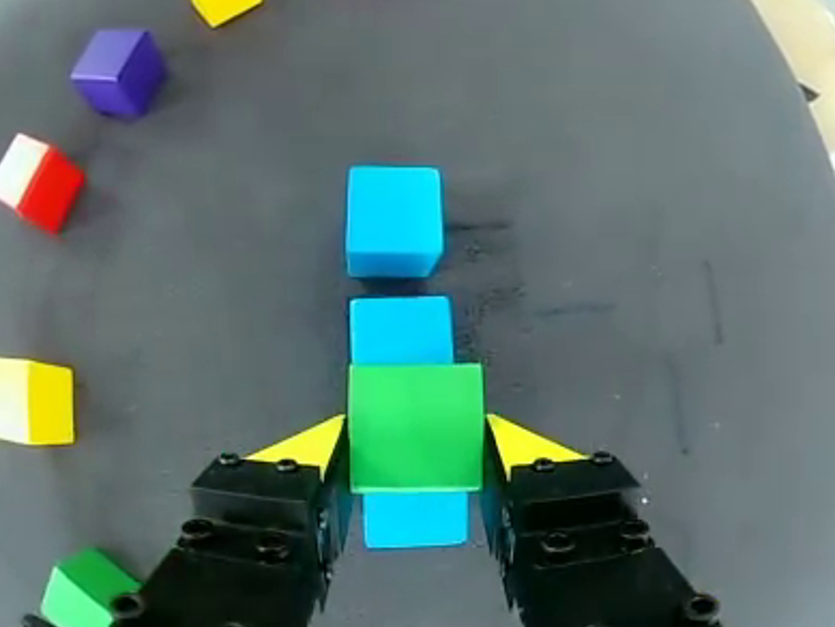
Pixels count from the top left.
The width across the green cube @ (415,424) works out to 28 mm.
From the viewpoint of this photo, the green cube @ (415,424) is 91 mm away.
